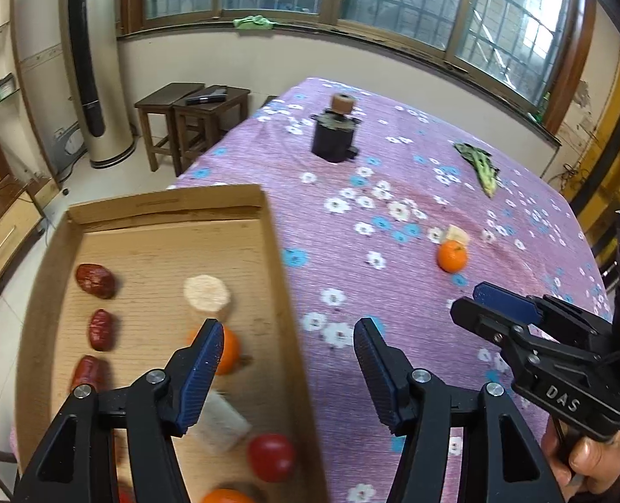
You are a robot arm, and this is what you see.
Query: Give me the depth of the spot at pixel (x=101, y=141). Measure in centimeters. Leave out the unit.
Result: 124.6
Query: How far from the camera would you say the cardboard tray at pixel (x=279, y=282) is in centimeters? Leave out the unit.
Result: 18.8
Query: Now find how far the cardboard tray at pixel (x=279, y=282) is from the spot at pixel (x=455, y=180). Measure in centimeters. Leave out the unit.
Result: 38.7
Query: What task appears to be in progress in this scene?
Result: The task appears to be moving food-like items between the table and the cardboard box.
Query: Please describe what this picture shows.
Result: The picture shows an open gripper above a shallow cardboard box of assorted food-like items, beside a table with a purple floral cloth bearing a small dark pot, a leafy green item and an orange round item, with a second gripper marked "DAS" at the right.
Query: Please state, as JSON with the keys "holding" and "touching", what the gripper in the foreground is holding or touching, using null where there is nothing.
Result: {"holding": null, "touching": null}
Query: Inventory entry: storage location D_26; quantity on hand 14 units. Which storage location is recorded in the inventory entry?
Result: The recorded storage location is D_26.
